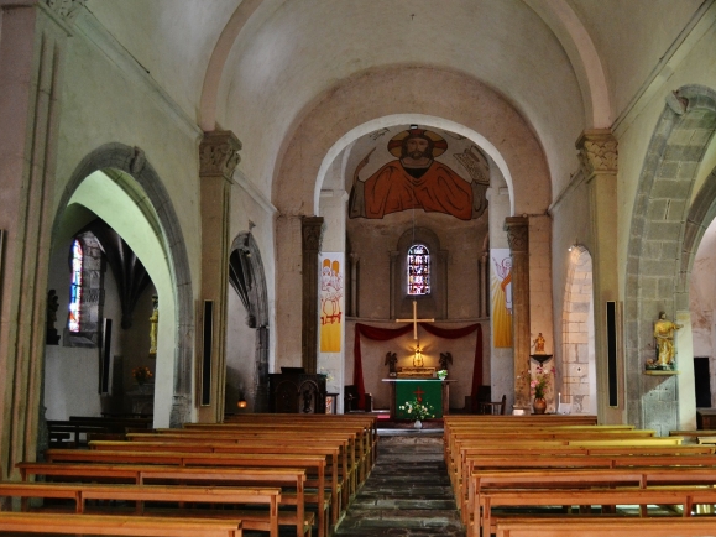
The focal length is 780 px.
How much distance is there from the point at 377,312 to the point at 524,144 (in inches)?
454

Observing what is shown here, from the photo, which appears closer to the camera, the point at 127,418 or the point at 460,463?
the point at 460,463

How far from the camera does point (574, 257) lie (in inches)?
552

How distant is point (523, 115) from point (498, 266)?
4317 mm

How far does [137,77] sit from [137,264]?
957cm

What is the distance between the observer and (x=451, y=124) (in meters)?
17.2

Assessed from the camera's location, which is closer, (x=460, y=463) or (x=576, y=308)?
(x=460, y=463)

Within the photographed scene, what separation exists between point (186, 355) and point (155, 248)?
165cm

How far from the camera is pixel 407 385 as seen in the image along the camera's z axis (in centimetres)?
2125

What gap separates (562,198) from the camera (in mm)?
14828

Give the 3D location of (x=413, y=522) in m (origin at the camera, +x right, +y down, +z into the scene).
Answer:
(0.55, 2.49, 7.58)

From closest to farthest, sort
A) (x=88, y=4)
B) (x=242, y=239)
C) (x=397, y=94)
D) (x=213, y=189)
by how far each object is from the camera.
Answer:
(x=88, y=4)
(x=213, y=189)
(x=242, y=239)
(x=397, y=94)

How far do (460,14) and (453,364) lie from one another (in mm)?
14307

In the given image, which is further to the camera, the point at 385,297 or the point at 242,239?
the point at 385,297

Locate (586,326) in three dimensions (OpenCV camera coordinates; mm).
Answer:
(4472, 1125, 14959)

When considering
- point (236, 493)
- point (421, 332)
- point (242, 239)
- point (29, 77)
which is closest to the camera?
point (236, 493)

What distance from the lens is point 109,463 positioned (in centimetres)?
673

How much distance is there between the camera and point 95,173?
33.0 feet

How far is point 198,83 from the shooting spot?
38.9 feet

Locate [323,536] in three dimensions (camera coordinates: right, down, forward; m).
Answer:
(-0.29, 2.25, 6.54)

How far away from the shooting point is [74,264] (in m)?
17.4

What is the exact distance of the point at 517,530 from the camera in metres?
3.93

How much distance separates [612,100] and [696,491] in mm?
8208
